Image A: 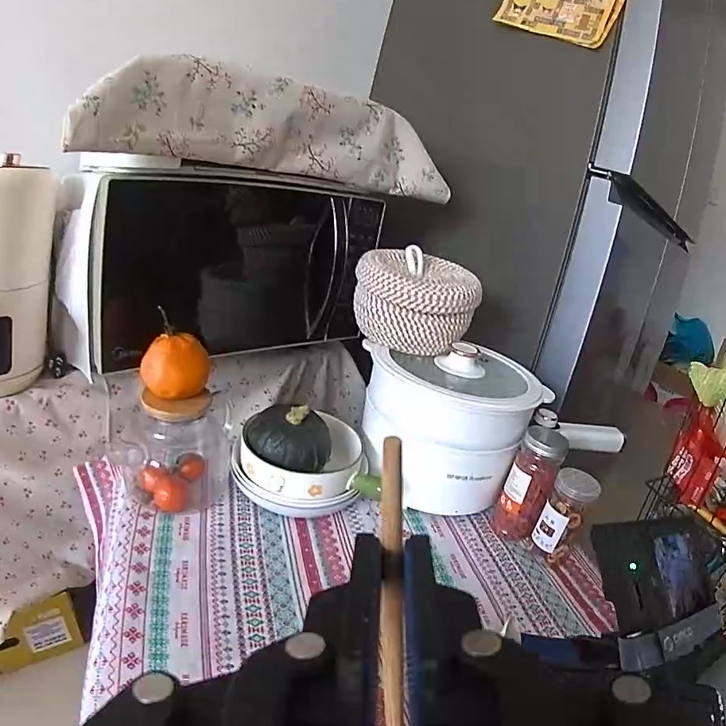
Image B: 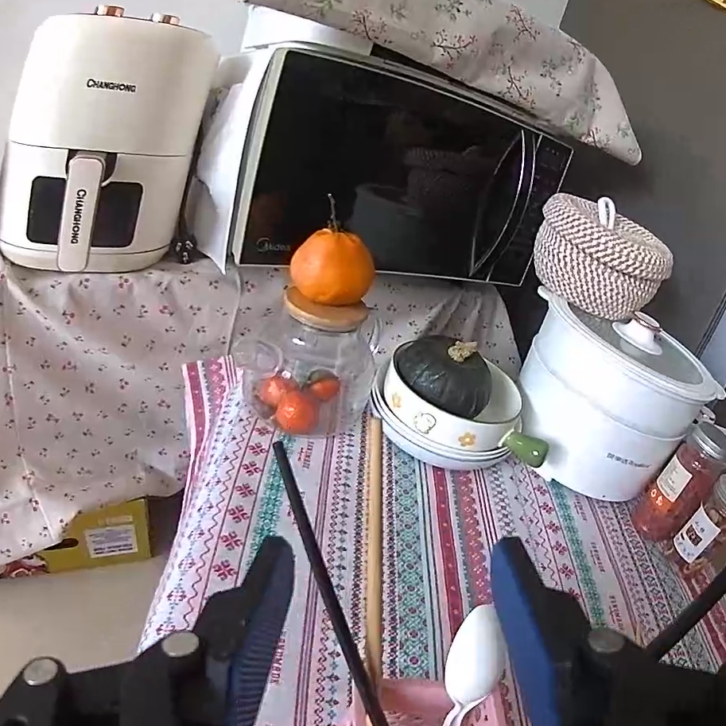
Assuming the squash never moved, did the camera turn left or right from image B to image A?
Right.

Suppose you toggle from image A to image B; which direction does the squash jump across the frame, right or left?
Right.

